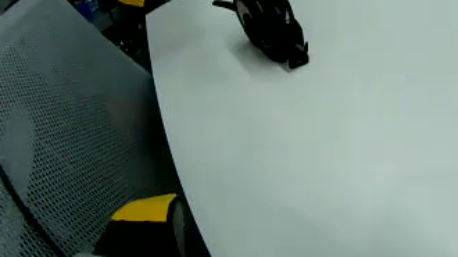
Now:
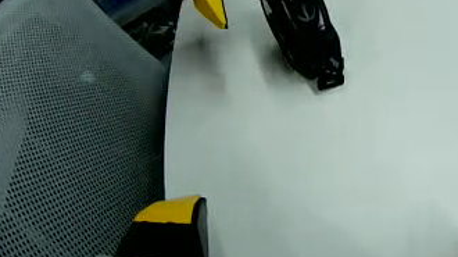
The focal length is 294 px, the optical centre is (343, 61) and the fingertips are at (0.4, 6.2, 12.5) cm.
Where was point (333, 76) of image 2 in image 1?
[301, 57]
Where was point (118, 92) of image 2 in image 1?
[117, 95]
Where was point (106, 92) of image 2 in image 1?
[107, 95]
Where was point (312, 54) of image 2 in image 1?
[283, 42]
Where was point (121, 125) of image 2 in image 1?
[125, 123]
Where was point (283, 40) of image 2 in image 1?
[257, 33]
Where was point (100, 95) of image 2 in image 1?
[100, 98]
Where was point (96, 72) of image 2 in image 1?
[94, 78]
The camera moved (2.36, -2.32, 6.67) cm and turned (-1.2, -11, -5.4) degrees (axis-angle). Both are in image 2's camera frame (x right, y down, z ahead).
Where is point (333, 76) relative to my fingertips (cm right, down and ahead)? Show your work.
Same point in image 1: (301, 57)
Lens distortion: small
Corrected for the turn = (301, 57) rotated by (1.2, 11, 5.4) degrees = (358, 50)
Disparity in y = 50 - 76 = -26 px
Pixels from centre = 50 - 61 = -11 px
Depth = (focal length × move down - pixels from centre × move ahead) / disparity = (294 × (-2.32) - (-11) × 6.67) / (-26) = (-682.08 - (-73.37)) / (-26) = -608.71 / (-26) = 23.4 cm
Right of the camera = (x - centre x) × depth / focal length = (333 - 343) × 23.4 / 294 = -0.8 cm
Down from the camera = (y - centre y) × depth / focal length = (76 - 61) × 23.4 / 294 = 1.2 cm
Offset = (right, down, depth) - fingertips = (-0.8, 1.2, 23.4) - (0.4, 6.2, 12.5) = (-1.2, -5.0, 10.9) cm
Between the fingers? no
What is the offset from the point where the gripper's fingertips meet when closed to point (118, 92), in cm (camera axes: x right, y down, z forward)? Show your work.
Same point in image 1: (117, 95)
Lens distortion: large, but it mostly cancels out here
Corrected for the turn = (117, 95) rotated by (1.2, 11, 5.4) degrees = (195, 69)
Disparity in x = 195 - 118 = 77 px
Pixels from centre = 195 - 343 = -148 px
Depth = (focal length × move right - pixels from centre × move ahead) / disparity = (294 × 2.36 - (-148) × 6.67) / 77 = (693.84 - (-987.16)) / 77 = 1681 / 77 = 21.8 cm
Right of the camera ≈ -21.3 cm
Down from the camera ≈ 2.9 cm
Offset = (right, down, depth) - fingertips = (-21.3, 2.9, 21.8) - (0.4, 6.2, 12.5) = (-21.7, -3.3, 9.3) cm
Between the fingers? no
